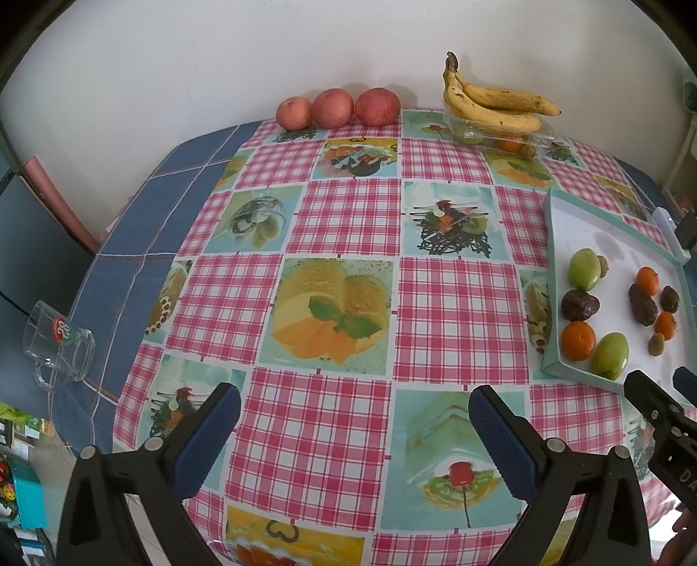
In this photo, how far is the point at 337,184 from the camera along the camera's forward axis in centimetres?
34.0

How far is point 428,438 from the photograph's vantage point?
0.176 metres

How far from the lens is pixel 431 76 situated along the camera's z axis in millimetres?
393

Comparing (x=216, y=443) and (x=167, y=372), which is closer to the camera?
(x=216, y=443)

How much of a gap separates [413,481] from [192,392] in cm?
21.1

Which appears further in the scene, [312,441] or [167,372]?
[167,372]

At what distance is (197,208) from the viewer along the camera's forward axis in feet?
1.214

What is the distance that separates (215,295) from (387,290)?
0.182 metres

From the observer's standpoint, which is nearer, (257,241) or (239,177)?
(257,241)

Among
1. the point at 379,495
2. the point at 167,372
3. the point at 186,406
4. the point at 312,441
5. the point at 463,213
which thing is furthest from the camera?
the point at 463,213

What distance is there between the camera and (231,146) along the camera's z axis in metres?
0.472

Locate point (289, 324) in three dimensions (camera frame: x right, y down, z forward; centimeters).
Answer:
(-5.4, 3.7, 24.5)

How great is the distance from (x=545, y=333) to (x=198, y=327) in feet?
1.137

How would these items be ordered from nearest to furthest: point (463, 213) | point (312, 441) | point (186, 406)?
point (312, 441), point (186, 406), point (463, 213)

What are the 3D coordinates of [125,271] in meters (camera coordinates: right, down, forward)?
(-0.352, -0.027, 0.330)

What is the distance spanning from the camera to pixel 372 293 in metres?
0.252

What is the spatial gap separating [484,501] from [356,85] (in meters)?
0.632

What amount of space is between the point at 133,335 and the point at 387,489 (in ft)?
1.080

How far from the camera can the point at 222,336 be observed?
0.248 meters

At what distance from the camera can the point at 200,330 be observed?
0.254 meters

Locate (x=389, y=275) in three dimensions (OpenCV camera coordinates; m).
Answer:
(0.039, -0.007, 0.259)

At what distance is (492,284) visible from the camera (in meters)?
0.239

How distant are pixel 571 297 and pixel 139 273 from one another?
0.525m
